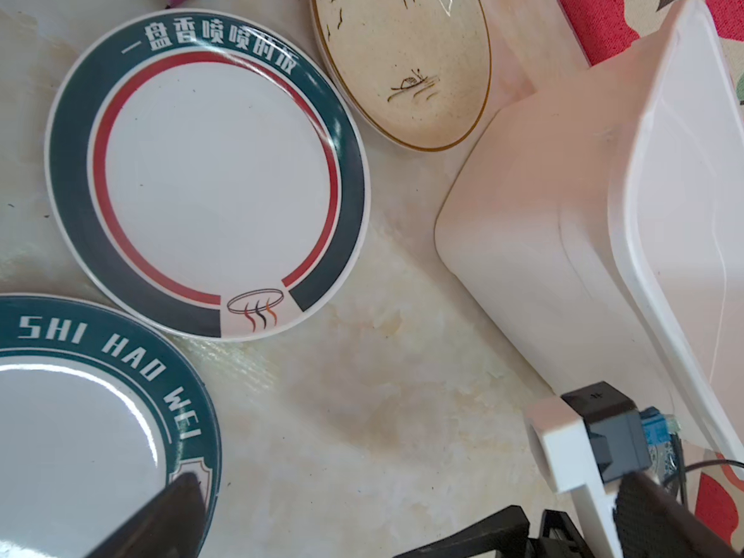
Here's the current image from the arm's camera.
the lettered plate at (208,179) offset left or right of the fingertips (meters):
0.122 to the left
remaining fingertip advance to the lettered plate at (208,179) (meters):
0.181
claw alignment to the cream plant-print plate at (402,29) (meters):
0.009 to the left and 0.082 up
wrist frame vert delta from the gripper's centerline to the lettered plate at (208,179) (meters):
0.009 up
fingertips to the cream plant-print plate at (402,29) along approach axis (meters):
0.327
